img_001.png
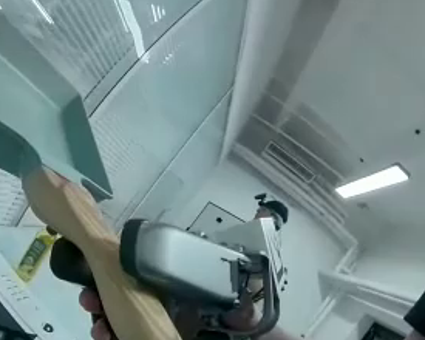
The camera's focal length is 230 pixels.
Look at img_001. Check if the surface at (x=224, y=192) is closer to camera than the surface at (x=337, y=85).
No
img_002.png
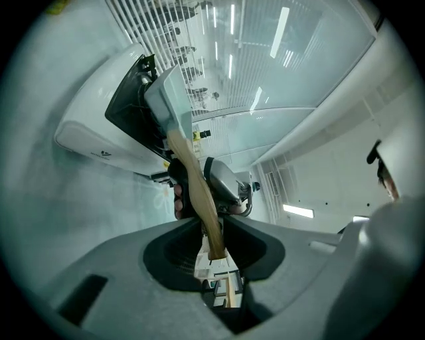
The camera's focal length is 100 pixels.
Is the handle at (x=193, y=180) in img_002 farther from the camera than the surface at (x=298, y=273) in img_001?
No
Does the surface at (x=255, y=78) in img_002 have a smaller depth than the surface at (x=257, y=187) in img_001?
Yes
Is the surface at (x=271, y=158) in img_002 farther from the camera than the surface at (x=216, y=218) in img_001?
No
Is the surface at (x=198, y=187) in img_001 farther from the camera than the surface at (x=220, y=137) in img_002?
Yes
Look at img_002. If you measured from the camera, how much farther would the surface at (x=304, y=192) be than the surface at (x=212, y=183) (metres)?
2.12
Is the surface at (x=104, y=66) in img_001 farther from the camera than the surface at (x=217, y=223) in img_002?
Yes
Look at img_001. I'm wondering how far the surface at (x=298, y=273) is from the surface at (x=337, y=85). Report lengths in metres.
2.94
